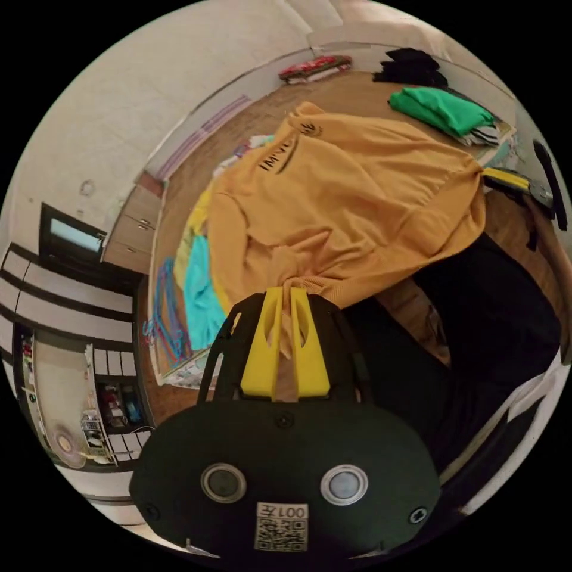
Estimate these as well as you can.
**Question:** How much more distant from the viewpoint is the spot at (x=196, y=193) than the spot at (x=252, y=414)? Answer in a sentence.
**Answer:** From the camera, the spot at (x=196, y=193) is more distant than the spot at (x=252, y=414) by 70.3 centimetres.

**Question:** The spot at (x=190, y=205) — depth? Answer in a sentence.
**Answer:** The range from the camera to the spot at (x=190, y=205) is 73.1 centimetres.

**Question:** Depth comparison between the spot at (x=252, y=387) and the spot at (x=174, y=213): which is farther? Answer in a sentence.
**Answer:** Of the two, the spot at (x=252, y=387) and the spot at (x=174, y=213), the farther is the spot at (x=174, y=213).

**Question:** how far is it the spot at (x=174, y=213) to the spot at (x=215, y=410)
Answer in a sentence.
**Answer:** Measured in 3D, the distance from the spot at (x=174, y=213) to the spot at (x=215, y=410) is 118.0 centimetres.

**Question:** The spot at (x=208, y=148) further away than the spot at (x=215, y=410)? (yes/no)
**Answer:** Yes.

